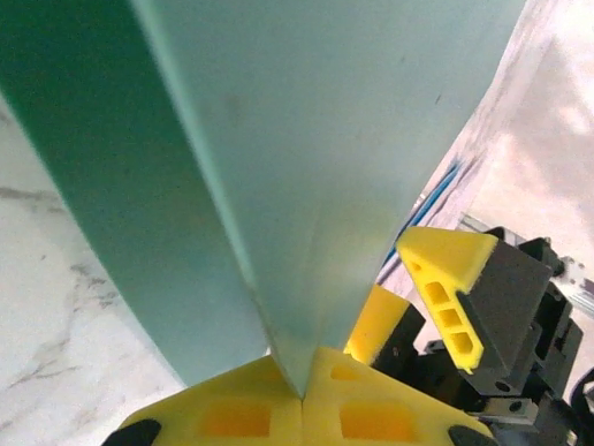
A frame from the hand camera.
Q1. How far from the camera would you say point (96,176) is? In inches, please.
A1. 3.4 inches

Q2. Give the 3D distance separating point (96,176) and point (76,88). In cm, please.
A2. 1.9 centimeters

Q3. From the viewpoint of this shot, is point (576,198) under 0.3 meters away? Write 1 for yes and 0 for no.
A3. 0

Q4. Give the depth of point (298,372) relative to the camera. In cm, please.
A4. 7.6 centimeters

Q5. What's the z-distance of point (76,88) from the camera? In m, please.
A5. 0.071 meters

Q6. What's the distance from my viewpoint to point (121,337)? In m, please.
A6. 0.127 meters

